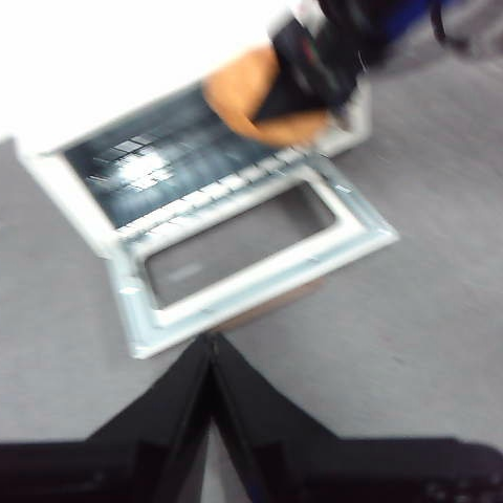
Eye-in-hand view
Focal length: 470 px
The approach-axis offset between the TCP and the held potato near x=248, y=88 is 0.34 metres.
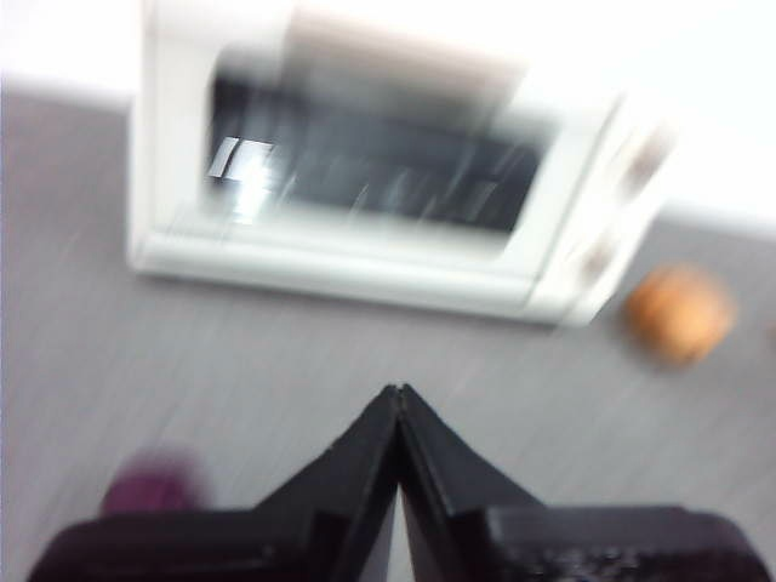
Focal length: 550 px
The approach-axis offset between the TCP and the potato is 0.31 metres.
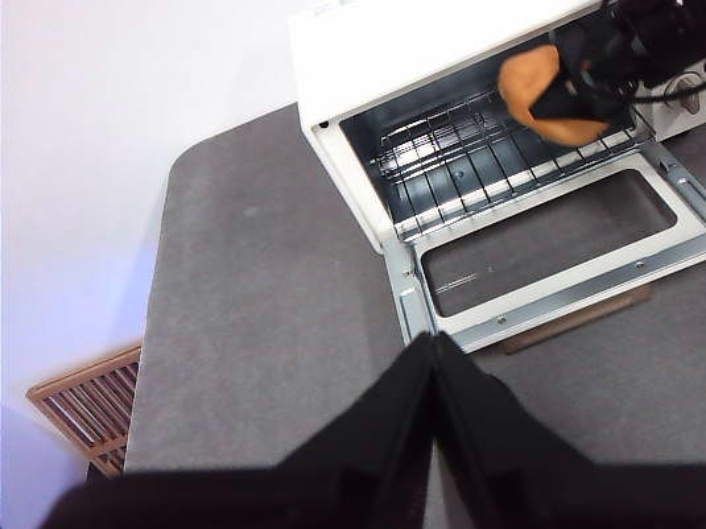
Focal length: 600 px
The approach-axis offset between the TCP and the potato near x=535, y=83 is 0.39 metres.
